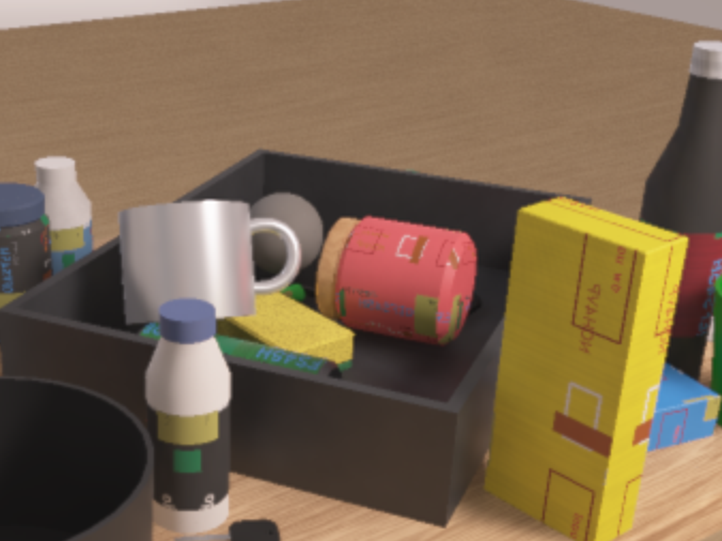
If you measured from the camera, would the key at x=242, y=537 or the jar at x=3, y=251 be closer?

the key

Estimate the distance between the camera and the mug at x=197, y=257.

roughly 753 mm

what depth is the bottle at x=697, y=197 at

roughly 787 mm

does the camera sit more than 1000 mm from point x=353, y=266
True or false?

false

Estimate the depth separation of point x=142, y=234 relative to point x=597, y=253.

roughly 155 mm

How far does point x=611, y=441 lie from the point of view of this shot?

roughly 622 mm

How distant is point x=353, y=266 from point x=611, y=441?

roughly 272 mm

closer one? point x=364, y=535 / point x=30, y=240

point x=364, y=535

